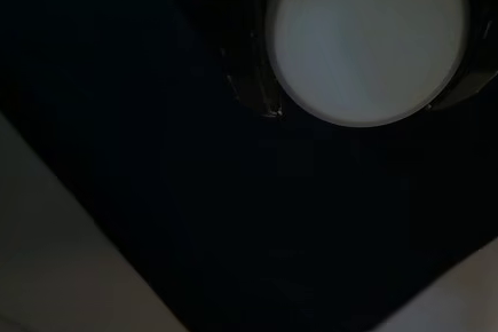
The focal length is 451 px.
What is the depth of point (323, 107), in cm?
8.2
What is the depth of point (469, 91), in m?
0.091
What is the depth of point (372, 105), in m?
0.082
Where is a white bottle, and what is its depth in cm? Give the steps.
Pixel: (365, 25)
Endpoints: (267, 5), (469, 5)
Size in the image = 469 - 267 = 202 px
Physical size: about 3.3 cm
Distance = focal length * physical size / size in the image = 451 * 3.3 / 202 = 7.4 cm
